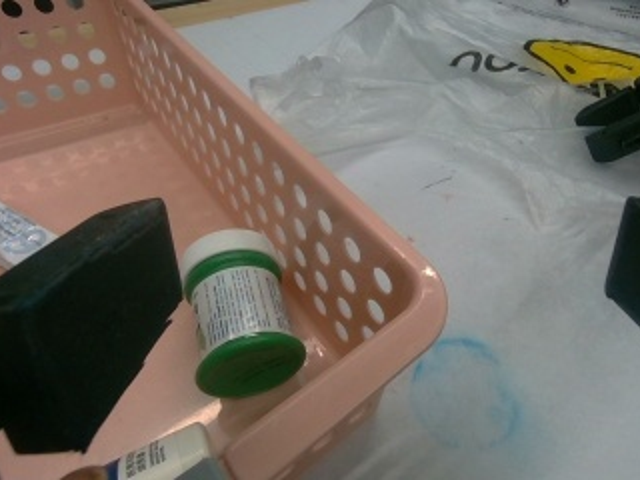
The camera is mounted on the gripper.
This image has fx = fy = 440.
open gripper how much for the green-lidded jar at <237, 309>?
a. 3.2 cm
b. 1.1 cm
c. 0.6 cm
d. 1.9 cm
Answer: a
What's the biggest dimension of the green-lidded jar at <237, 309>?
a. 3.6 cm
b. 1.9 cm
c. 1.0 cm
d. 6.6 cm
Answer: d
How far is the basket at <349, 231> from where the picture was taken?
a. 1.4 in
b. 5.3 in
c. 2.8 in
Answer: b
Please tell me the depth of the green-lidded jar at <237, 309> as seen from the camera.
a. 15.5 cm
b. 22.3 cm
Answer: a
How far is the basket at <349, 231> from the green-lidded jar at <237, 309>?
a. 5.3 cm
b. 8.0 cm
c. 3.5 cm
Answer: a
